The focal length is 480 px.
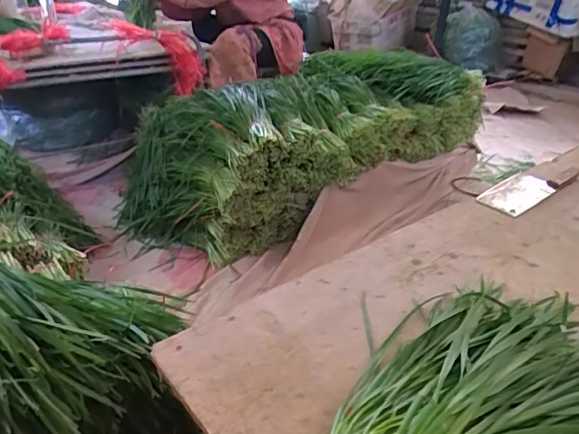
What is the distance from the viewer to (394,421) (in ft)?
1.493

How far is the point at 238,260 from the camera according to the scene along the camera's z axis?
138.1 centimetres

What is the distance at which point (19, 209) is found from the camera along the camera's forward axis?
119.0 cm

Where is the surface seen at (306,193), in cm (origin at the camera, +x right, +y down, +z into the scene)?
(4.9, -7.0, 141.7)

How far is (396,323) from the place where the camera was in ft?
2.071

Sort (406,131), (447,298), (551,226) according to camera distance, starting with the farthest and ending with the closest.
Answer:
(406,131) → (551,226) → (447,298)

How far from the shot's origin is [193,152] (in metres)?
1.391

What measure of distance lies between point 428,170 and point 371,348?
1.166 m

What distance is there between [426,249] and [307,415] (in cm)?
37.7

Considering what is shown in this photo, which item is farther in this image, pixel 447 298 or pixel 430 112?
pixel 430 112

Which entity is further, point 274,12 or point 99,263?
point 274,12

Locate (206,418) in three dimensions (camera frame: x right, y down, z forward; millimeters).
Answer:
(-86, 209, 502)

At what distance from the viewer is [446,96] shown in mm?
1572

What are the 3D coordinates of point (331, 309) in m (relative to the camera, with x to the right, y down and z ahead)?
(0.056, 0.125, 0.653)

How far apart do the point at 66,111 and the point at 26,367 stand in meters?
1.775

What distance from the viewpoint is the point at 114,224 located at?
1580 mm

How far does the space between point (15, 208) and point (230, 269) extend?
555mm

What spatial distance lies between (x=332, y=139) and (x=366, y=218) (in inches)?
12.51

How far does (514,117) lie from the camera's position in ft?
8.570

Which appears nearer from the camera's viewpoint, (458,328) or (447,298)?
(458,328)

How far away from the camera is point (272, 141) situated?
125.0cm

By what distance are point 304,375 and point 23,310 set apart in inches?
16.27

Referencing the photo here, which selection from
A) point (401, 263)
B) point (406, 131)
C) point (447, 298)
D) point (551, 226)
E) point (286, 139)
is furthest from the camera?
point (406, 131)
